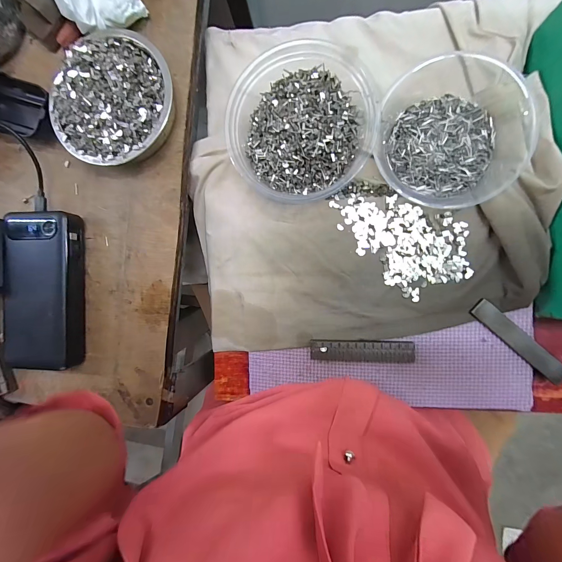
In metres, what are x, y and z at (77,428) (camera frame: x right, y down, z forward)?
(-0.114, 0.083, 0.160)

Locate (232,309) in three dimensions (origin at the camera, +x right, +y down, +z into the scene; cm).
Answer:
(-5.2, 3.0, 30.4)

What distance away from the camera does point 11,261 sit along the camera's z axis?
27.9cm

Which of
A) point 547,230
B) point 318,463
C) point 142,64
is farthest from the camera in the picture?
point 142,64

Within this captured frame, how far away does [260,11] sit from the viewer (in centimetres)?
44.9

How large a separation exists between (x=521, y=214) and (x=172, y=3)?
381 millimetres

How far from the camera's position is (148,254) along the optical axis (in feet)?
0.938

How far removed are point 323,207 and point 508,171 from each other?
0.513ft

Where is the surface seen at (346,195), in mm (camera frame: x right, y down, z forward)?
(66, -85, 282)

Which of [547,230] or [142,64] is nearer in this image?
[547,230]

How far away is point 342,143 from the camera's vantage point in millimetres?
258

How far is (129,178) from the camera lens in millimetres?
288

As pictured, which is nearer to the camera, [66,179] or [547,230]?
[547,230]

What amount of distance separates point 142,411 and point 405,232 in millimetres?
317

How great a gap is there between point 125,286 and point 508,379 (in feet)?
1.251

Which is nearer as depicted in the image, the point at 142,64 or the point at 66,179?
the point at 142,64

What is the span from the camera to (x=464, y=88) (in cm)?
27.0

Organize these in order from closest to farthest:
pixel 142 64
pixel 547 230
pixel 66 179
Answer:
pixel 547 230 < pixel 142 64 < pixel 66 179

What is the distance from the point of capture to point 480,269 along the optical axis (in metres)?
0.262

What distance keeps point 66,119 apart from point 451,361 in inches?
16.92

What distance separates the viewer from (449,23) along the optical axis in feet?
0.900

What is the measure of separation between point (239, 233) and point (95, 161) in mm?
149

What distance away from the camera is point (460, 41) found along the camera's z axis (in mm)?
270
